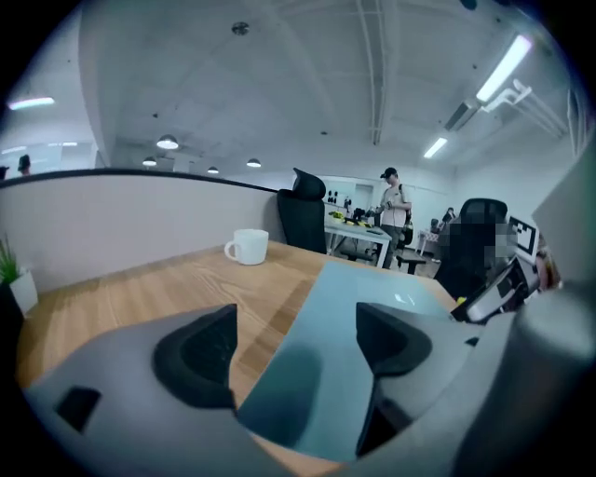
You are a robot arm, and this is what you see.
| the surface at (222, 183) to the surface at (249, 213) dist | 18.7 centimeters |
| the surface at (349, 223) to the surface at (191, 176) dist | 181.5 centimeters |
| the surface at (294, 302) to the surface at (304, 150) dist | 528.4 centimeters |
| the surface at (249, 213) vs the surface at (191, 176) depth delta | 25.7 centimeters |
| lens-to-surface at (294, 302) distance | 25.4 centimeters |
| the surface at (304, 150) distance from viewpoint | 448.5 centimeters |
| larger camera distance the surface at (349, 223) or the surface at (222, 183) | The surface at (349, 223) |
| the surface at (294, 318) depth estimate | 21.3 centimeters |
